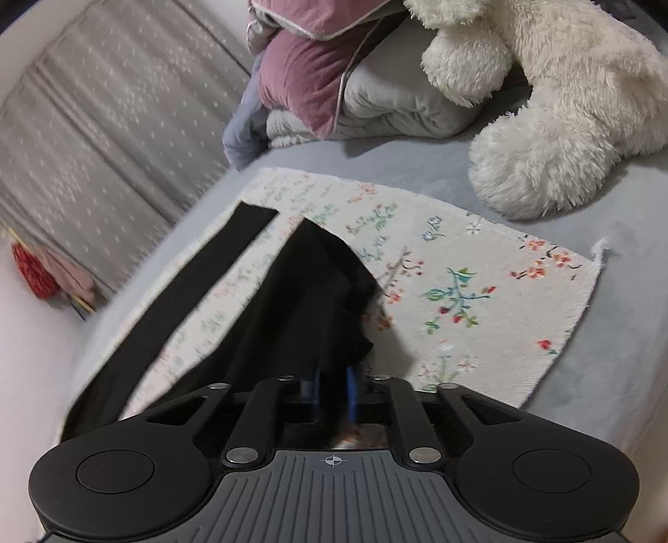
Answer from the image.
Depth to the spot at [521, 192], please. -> about 14.2 cm
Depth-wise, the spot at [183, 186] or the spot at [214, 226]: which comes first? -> the spot at [214, 226]
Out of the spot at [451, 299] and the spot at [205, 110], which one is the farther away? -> the spot at [205, 110]
